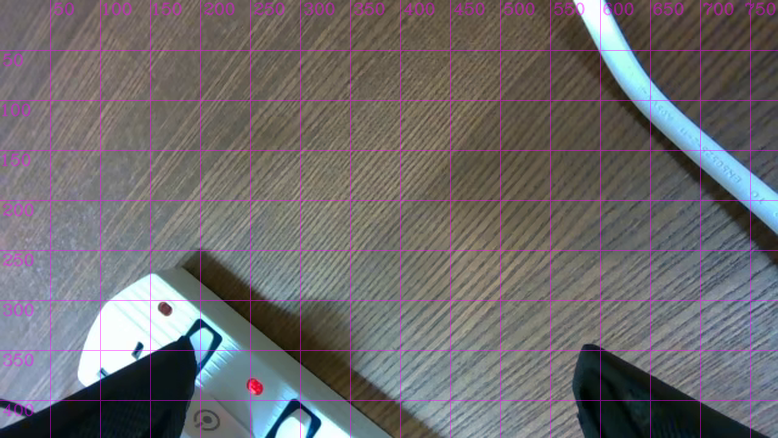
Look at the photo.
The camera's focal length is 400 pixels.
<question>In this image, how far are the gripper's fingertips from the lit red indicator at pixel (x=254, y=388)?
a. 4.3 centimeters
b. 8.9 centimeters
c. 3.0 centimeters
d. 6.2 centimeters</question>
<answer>b</answer>
